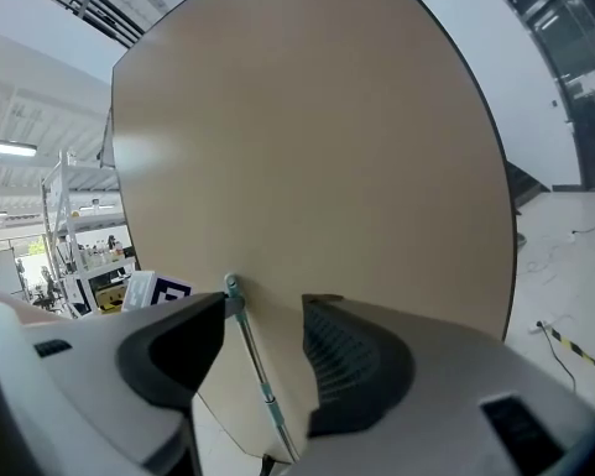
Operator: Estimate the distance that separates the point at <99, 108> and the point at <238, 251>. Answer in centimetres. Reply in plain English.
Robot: The actual distance between the point at <99, 108> and the point at <238, 251> is close to 221.4 cm.
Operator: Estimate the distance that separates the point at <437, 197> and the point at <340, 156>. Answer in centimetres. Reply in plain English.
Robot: The actual distance between the point at <437, 197> and the point at <340, 156> is close to 17.1 cm.
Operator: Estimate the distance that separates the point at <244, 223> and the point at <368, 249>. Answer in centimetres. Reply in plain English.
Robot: The actual distance between the point at <244, 223> and the point at <368, 249> is close to 21.9 cm.
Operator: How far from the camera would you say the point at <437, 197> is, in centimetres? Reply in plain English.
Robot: The point at <437, 197> has a depth from the camera of 27.1 cm.
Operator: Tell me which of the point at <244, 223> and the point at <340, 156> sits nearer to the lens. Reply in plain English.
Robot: Between the point at <244, 223> and the point at <340, 156>, the lens is nearest to the point at <340, 156>.
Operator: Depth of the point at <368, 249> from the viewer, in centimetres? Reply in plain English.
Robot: From the look of it, the point at <368, 249> is 30.9 cm from the camera.
